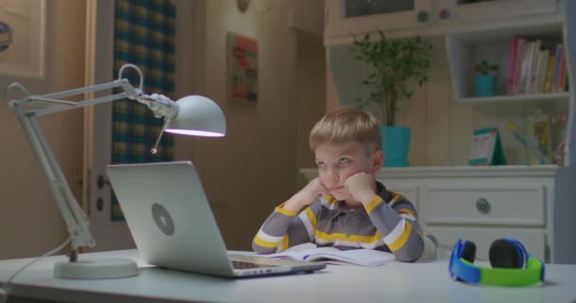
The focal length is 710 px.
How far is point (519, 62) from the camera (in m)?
3.047
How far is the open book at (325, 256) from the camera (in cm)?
141.8
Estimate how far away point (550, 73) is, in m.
2.961
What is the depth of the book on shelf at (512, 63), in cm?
307.2
